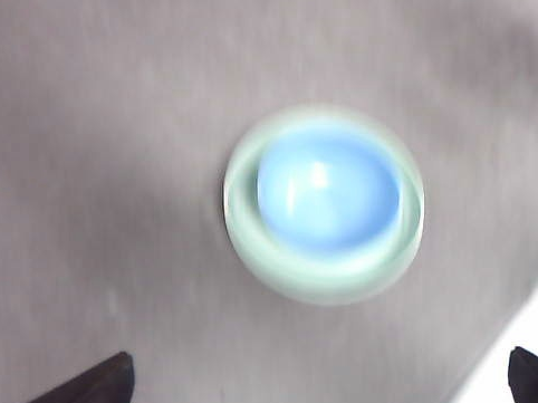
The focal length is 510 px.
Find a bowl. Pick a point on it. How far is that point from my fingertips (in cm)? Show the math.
Where the fingertips would meet: pixel (327, 363), depth ~ 12.3 cm
Bowl: pixel (326, 190), depth ~ 52.7 cm
Forward = object depth - fingertip depth = 52.7 - 12.3 = 40.4 cm
Right of the fingertips ~ 0.2 cm
Down from the fingertips ~ -8.3 cm
Total distance = sqrt(forward**2 + right**2 + down**2) = sqrt(40.4**2 + 0.2**2 + (-8.3)**2) = 41.2 cm
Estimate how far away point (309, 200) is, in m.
0.52
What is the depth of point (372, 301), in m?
0.50
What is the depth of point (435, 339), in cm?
49.2
